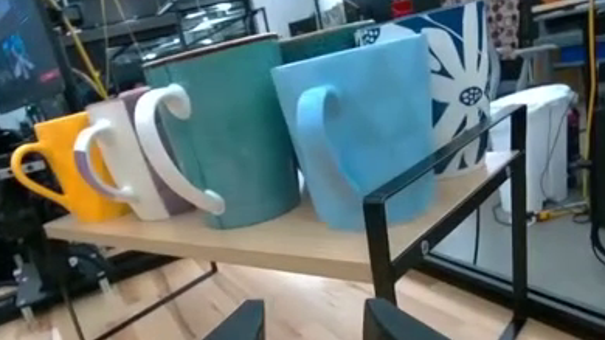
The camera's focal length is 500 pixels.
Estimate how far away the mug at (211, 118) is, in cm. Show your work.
True size ≈ 12.0 cm
Opposite edges: (202, 49), (227, 229)
Size in pixels = √((227 - 202)² + (229 - 49)²) = 182 px
Distance from the camera = focal length · true size / size in pixels = 500 · 12.0 / 182 = 33.0 cm
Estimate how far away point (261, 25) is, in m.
4.758
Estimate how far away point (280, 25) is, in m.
4.716
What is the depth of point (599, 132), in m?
2.043
